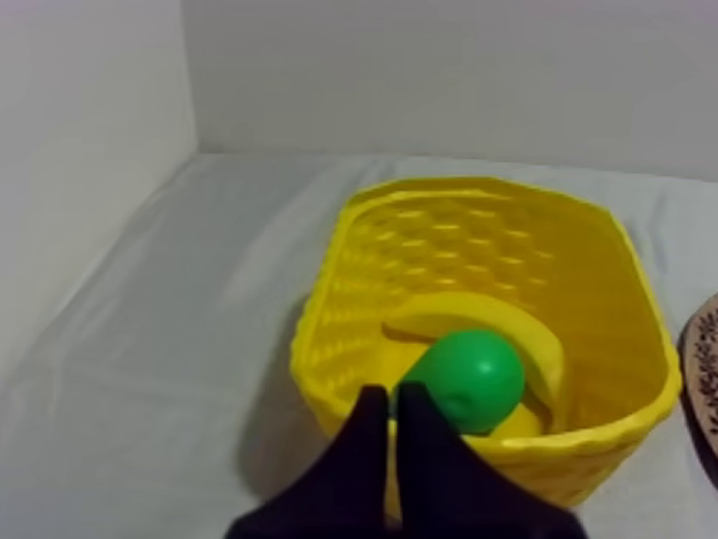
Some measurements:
how far the yellow basket at [615, 287] from the green toy fruit at [470, 376]
(in mm) 111
Note to self: check how much farther point [283, 340] is from the camera than the green toy fruit at [470, 376]. (in mm) 125
Work out how far point [7, 85] is from point [50, 125]. (in mm) 68
The yellow basket at [615, 287] closer than 500 millimeters to the lens? Yes or no? Yes.
